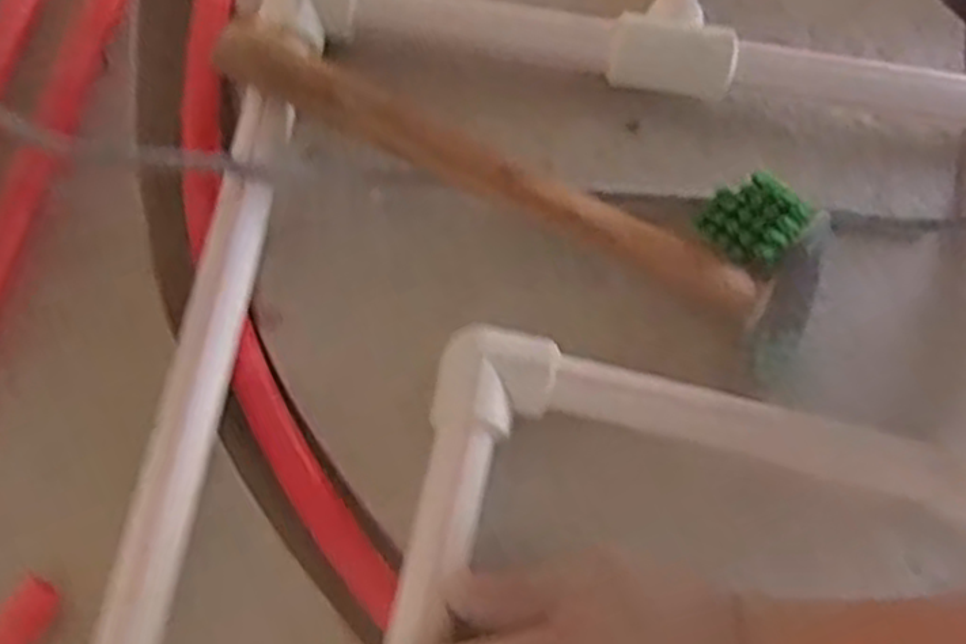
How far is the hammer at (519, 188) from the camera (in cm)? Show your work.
Edges: (238, 19), (802, 341)
Real span across the line of sight ~ 31.6 cm
Span in the image = sqrt((802 - 238)**2 + (341 - 19)**2) = 649 px
Focal length ~ 950 px
Depth = focal length * real span / span in the image = 950 * 31.6 / 649 = 46.3 cm
